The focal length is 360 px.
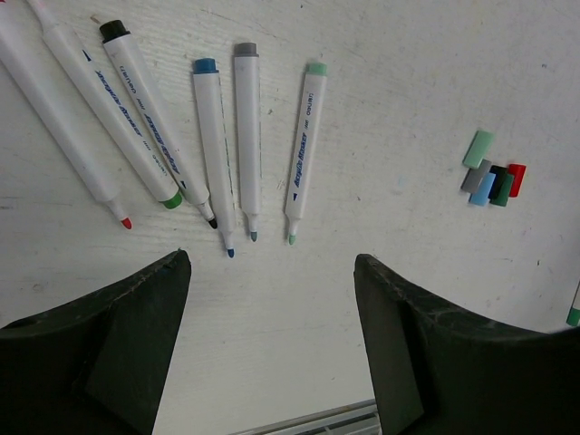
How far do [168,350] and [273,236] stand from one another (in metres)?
0.12

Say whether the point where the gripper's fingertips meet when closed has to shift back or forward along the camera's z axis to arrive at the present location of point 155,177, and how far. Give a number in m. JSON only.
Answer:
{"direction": "forward", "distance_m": 0.032}

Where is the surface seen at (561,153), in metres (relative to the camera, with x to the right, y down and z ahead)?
(0.292, -0.071, 0.369)

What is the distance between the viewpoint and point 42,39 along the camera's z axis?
148 millimetres

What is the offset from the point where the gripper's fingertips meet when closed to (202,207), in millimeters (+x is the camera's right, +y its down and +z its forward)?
(-40, -24, 50)

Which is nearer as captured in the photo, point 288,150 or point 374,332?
point 374,332

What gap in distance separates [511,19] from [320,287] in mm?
254

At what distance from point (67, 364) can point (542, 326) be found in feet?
1.98

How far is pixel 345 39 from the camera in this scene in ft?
0.70

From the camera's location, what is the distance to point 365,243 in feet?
0.91

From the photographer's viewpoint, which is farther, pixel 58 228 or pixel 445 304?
pixel 58 228

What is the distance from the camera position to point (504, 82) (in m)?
0.29

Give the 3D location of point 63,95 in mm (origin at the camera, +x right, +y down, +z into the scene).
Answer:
(-98, -56, 156)

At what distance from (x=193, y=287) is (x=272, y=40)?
0.498 feet

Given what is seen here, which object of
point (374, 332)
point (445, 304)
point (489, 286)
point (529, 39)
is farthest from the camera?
point (489, 286)

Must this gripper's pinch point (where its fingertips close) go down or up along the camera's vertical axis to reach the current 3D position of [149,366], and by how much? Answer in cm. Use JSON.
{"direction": "down", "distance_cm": 2.8}

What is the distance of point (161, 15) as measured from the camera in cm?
16.6

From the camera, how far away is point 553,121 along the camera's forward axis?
344mm

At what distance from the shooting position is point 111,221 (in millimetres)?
186

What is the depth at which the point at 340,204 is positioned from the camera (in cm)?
25.4

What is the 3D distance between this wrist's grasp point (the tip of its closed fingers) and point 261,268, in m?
0.09

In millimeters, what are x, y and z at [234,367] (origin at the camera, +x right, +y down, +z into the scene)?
(-36, 107, 259)

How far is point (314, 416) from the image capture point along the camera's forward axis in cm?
32.2

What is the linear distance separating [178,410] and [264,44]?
9.62 inches

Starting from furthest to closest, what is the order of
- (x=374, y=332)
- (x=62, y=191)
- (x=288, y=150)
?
1. (x=288, y=150)
2. (x=62, y=191)
3. (x=374, y=332)

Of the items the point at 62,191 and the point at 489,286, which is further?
the point at 489,286

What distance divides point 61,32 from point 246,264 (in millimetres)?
155
